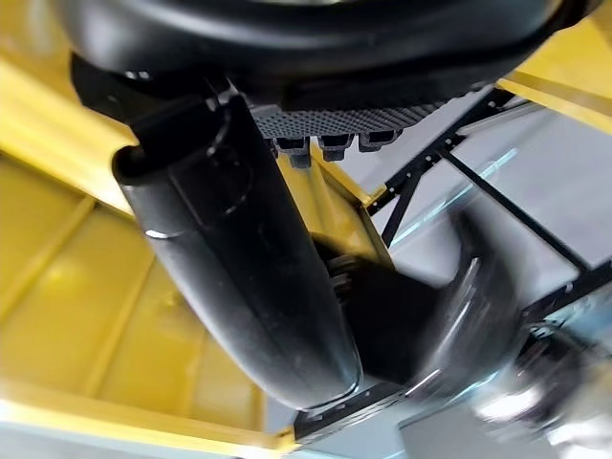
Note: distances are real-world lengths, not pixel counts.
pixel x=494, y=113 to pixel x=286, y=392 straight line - 0.798 m
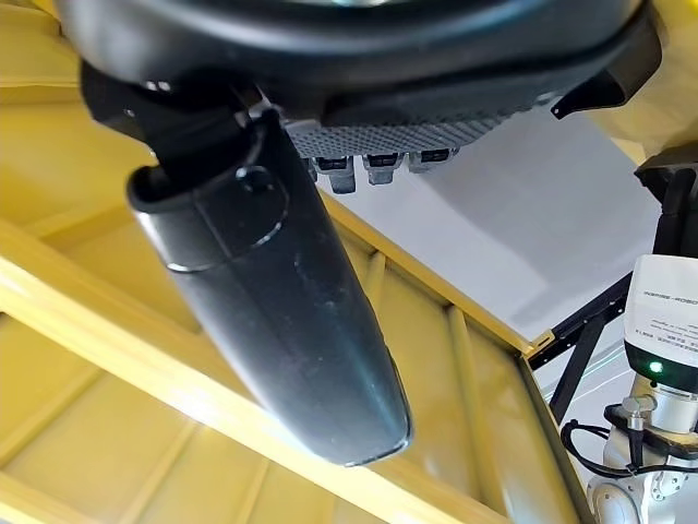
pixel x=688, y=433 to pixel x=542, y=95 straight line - 0.469 m
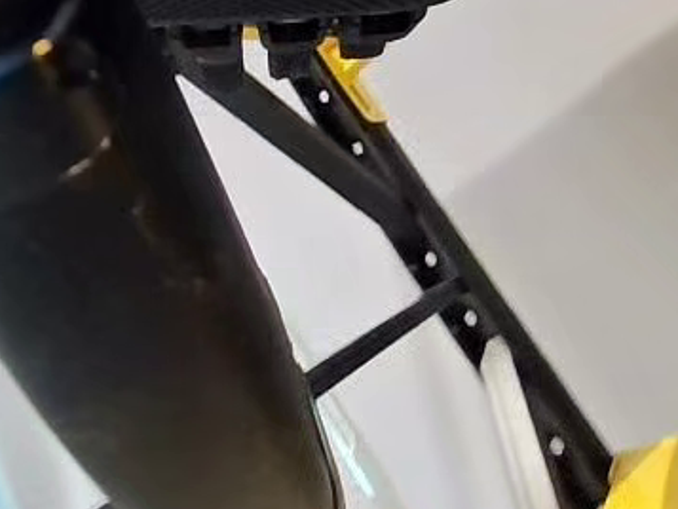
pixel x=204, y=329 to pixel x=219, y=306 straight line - 0.003 m
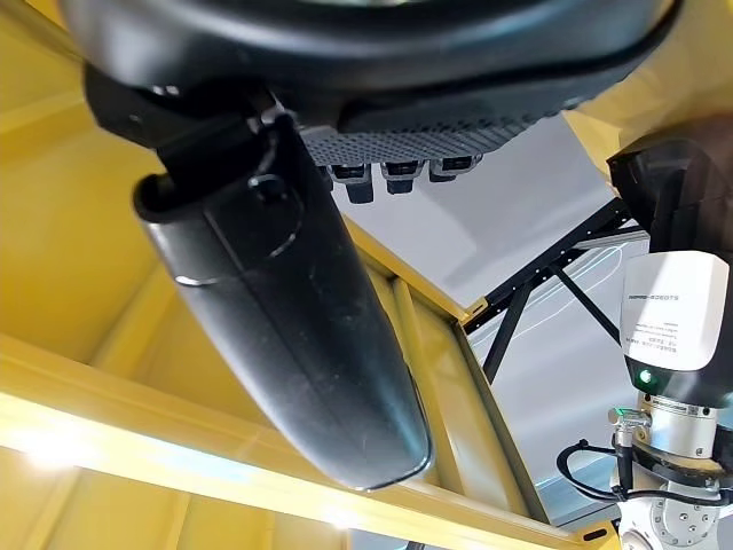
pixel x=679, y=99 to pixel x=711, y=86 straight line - 0.028 m
